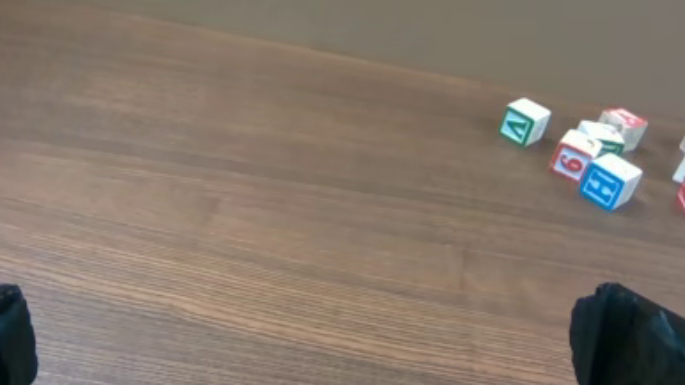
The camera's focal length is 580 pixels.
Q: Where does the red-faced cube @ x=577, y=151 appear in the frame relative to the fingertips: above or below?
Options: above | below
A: above
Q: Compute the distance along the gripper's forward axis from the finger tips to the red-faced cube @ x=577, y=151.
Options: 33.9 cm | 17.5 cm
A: 33.9 cm
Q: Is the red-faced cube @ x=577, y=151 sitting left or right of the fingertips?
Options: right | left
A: right
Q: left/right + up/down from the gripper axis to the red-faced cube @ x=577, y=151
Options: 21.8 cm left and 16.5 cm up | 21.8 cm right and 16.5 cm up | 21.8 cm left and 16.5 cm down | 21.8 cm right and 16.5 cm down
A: 21.8 cm right and 16.5 cm down
